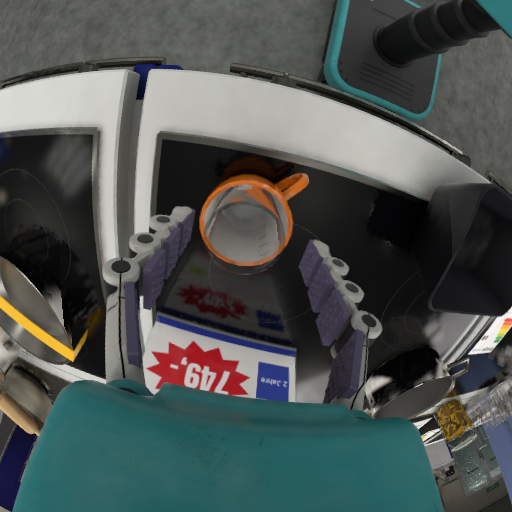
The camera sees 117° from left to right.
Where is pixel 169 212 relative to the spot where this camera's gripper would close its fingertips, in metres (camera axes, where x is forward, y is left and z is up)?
(0.102, 0.087, 0.042)

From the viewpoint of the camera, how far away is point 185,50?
815mm

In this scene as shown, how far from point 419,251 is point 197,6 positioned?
4.218 ft

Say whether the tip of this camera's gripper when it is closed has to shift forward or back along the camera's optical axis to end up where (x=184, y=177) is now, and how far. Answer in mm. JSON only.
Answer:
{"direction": "forward", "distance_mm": 83}

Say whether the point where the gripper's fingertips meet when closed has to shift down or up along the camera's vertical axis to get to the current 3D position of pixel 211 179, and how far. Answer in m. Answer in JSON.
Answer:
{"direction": "up", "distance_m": 0.071}

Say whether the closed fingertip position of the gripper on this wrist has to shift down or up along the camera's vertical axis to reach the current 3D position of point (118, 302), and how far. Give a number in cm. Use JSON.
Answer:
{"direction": "down", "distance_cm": 1.9}

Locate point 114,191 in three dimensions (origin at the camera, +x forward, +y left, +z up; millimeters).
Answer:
(243, 159, 72)

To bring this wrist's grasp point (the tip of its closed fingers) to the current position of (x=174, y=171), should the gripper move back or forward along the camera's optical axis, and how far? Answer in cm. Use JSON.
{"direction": "forward", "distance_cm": 8.0}

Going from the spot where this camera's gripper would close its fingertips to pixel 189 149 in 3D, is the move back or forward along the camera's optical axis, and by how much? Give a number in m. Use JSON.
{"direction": "forward", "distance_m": 0.070}

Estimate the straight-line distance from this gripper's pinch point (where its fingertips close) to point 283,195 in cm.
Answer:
6.2

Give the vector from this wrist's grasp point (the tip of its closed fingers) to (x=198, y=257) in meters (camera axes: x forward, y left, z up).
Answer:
(0.129, 0.061, -0.005)

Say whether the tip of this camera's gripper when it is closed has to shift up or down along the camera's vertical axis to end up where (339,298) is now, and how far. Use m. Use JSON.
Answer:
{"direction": "down", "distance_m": 0.023}

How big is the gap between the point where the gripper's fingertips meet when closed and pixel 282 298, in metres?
0.17

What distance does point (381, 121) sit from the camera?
0.673 feet

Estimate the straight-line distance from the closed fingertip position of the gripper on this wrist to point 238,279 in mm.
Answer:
148

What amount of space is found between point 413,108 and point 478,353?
2.907ft

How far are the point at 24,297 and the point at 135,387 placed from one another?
1.587ft

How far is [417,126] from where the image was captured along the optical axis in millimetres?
377

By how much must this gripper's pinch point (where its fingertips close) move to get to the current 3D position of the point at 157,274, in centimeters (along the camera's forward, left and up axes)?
(-5.2, 3.7, -1.1)

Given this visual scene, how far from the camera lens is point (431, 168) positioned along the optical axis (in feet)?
0.74
